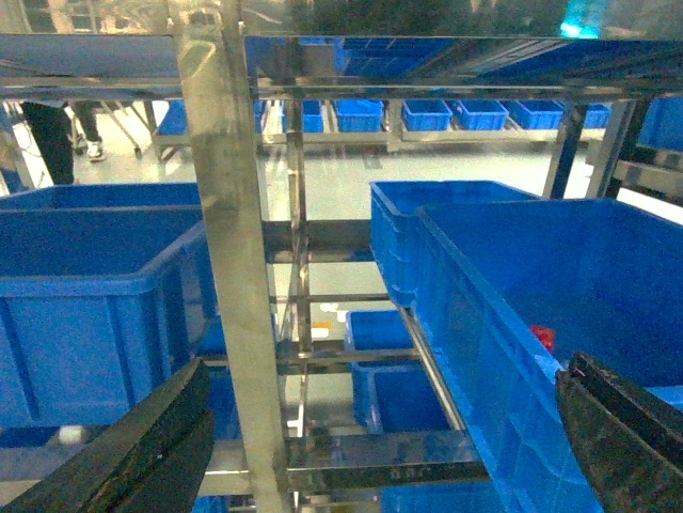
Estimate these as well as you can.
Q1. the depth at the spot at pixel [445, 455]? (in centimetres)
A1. 43.2

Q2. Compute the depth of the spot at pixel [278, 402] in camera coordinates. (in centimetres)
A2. 37.0

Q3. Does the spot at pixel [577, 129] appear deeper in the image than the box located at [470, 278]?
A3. Yes

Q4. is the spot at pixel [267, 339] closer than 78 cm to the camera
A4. Yes

